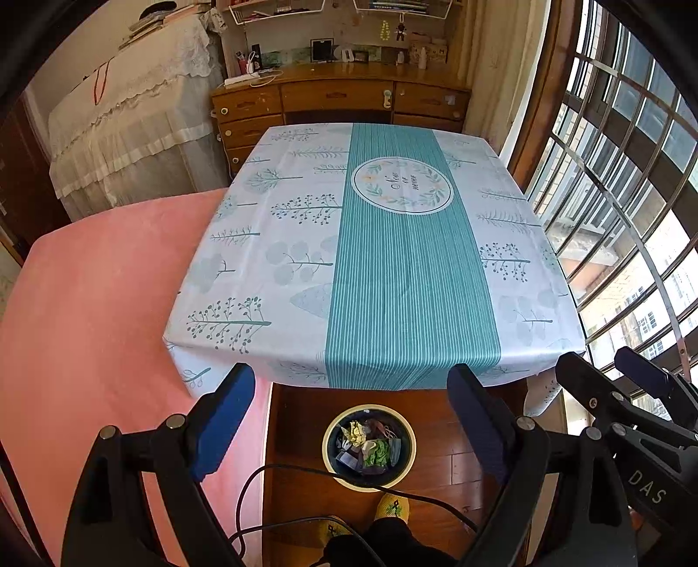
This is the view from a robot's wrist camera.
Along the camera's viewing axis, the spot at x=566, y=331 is 0.316 metres out.
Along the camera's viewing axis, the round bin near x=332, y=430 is 0.627 metres out.
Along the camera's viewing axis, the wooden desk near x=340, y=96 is 0.920 metres out.
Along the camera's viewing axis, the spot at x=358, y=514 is 0.673 metres out.
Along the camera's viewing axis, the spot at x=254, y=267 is 0.381 metres out.
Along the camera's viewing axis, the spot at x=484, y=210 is 0.452 metres out.
